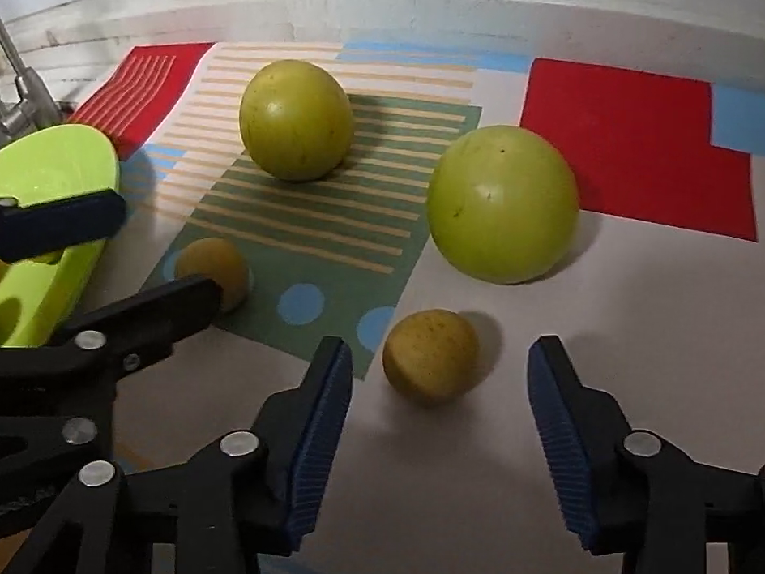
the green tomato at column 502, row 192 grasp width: 4.7 centimetres
